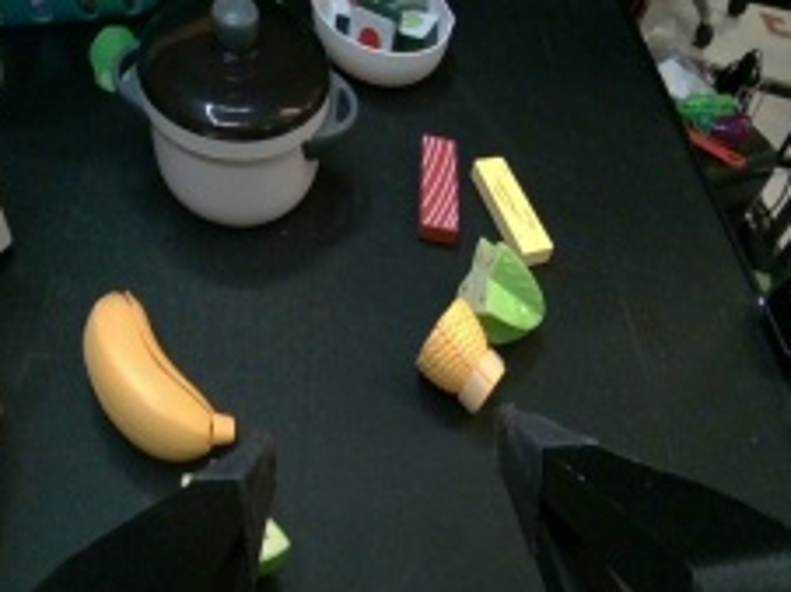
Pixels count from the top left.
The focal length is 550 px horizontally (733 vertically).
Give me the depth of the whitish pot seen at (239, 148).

30.2 centimetres

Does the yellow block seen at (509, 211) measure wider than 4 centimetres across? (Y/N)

N

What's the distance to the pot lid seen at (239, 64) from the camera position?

30.8 centimetres

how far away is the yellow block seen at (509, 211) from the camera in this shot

37.4 centimetres

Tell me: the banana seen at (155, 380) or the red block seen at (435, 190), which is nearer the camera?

The banana

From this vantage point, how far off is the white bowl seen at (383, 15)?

42.8 centimetres

